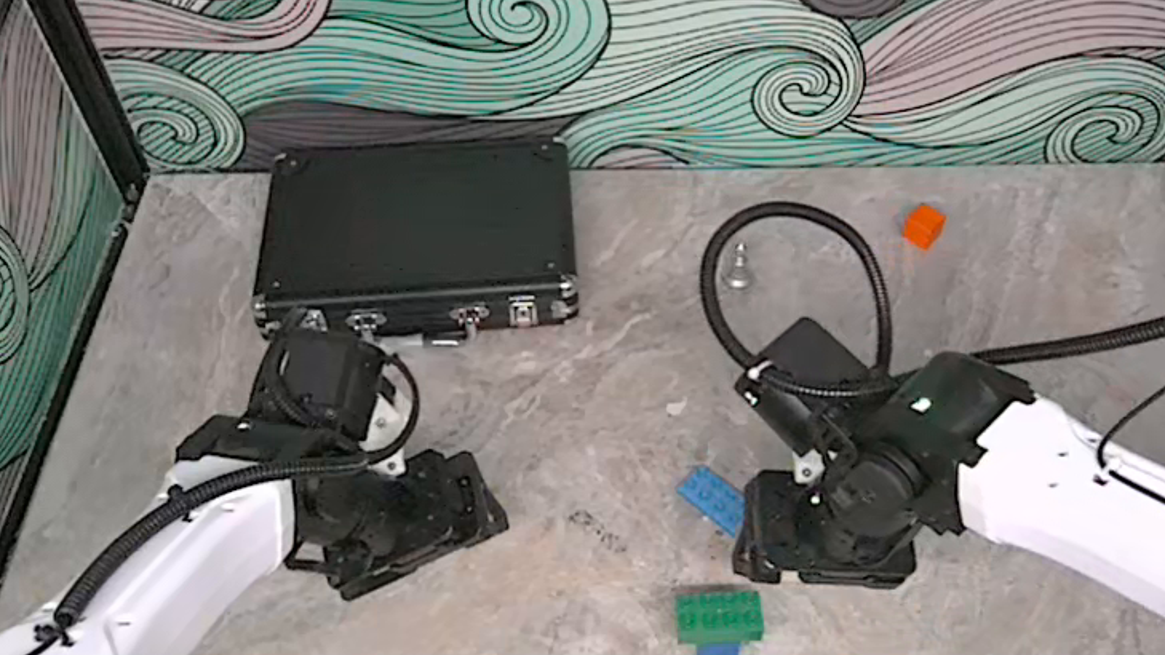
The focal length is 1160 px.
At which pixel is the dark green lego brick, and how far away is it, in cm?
(702, 619), 86.6 cm
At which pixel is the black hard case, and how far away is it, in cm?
(481, 219), 109.1 cm
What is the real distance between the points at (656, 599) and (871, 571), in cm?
25.0
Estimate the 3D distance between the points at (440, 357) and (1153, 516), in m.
0.714
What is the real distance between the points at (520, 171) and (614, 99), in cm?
12.3
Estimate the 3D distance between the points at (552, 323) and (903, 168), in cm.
43.4
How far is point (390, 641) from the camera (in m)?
0.912
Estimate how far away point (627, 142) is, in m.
1.256
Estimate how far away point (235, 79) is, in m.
1.183
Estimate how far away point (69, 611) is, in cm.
47.8
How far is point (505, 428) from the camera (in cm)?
104.2
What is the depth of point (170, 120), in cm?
123.2
